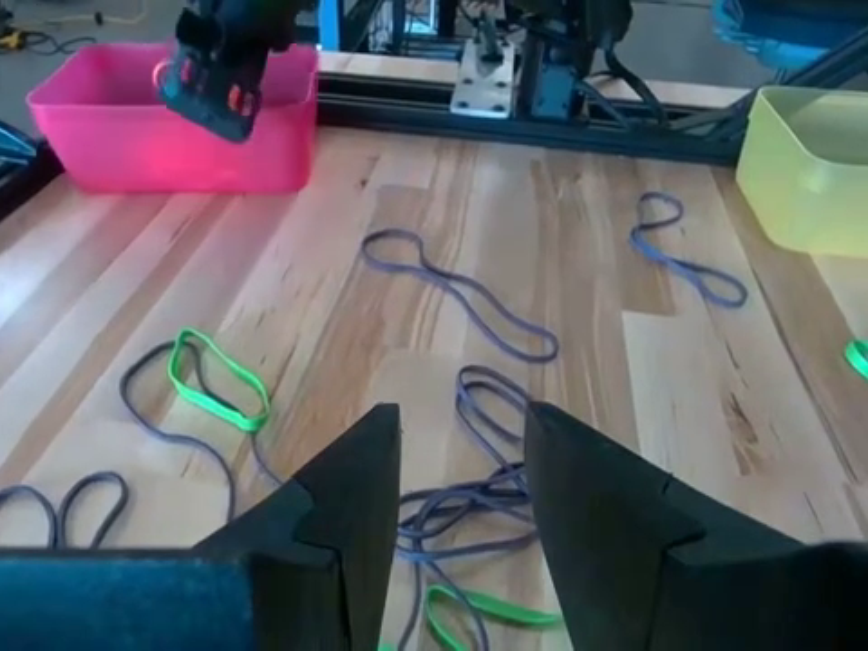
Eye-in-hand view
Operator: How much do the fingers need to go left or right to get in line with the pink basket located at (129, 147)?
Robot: left by 20.3cm
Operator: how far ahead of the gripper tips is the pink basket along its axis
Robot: roughly 31.1cm
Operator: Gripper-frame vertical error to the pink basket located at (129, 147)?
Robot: up by 3.8cm
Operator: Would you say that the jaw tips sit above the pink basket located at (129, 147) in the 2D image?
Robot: no
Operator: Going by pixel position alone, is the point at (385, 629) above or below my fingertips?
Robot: below
